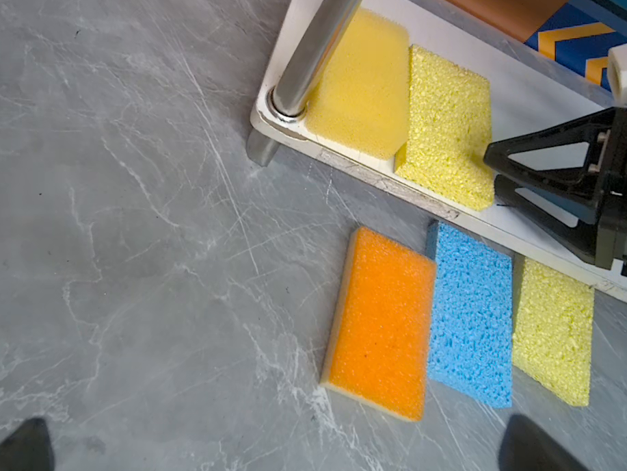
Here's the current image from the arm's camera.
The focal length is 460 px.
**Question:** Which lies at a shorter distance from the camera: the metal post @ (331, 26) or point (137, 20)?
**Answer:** metal post @ (331, 26)

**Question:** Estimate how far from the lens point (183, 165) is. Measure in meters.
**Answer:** 0.344

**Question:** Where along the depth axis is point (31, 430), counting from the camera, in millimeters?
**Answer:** 88

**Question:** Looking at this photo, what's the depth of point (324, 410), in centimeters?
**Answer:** 32.6

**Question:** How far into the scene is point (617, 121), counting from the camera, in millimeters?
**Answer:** 279

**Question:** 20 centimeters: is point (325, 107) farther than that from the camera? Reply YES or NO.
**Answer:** YES.

